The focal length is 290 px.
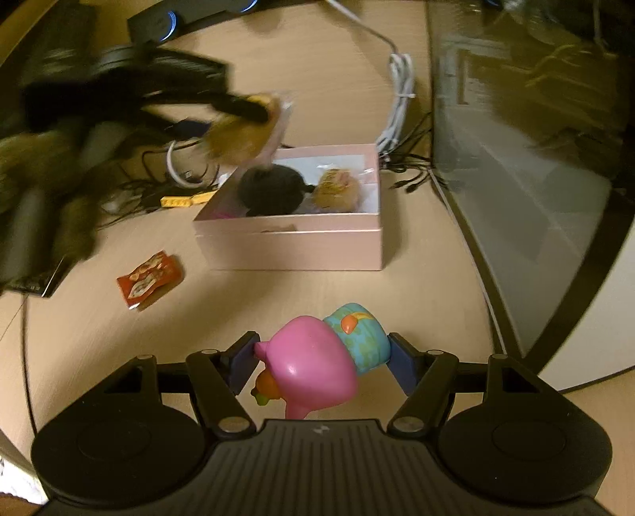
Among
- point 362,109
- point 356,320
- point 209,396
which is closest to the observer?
point 209,396

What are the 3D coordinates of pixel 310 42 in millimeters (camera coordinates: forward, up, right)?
(354, 340, -17)

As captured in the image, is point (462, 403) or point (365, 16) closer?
point (462, 403)

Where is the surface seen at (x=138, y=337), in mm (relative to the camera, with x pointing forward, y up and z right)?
(258, -74, -189)

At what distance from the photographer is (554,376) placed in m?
0.117

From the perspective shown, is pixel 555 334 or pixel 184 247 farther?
pixel 184 247

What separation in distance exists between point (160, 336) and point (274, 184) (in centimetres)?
21.6

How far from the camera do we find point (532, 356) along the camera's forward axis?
0.444ft

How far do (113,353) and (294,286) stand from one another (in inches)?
8.27

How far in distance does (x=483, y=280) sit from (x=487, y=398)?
7.62 inches

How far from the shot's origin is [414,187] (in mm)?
403

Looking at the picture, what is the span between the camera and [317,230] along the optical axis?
0.266 m

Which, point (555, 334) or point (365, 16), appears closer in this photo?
point (555, 334)

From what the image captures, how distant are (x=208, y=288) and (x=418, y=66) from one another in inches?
16.84

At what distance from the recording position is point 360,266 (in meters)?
0.288

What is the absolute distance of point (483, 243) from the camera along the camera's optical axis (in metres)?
0.231

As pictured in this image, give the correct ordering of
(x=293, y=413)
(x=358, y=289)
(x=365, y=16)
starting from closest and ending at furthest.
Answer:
(x=293, y=413), (x=358, y=289), (x=365, y=16)

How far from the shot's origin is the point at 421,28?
0.312m

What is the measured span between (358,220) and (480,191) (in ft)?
0.382

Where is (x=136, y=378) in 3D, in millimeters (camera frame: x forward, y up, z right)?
(70, -33, -54)

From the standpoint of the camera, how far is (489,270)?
21.6 centimetres

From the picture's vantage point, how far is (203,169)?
1.688ft

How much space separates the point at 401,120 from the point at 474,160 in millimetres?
192
